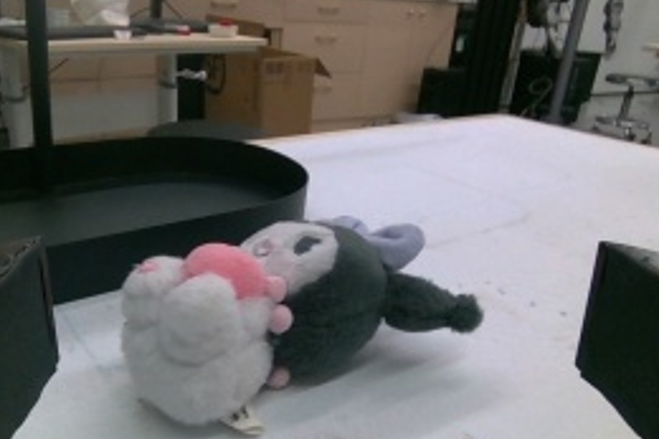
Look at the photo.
* **the small plush toy seen at <204, 310> span across:** 48 mm
* **the small plush toy seen at <204, 310> depth:** 167 mm
